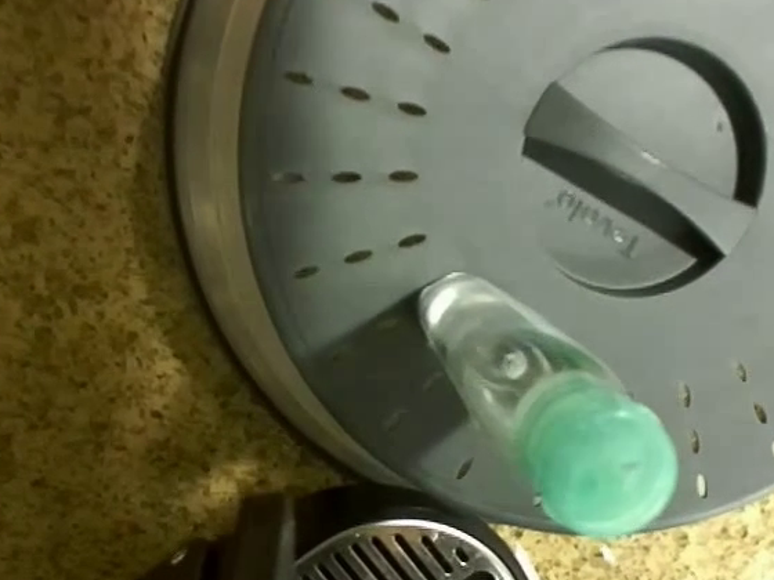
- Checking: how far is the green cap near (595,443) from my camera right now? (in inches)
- Somewhere near 6.6 inches.
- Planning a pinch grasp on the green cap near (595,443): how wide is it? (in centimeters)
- Close to 2.8 centimeters.
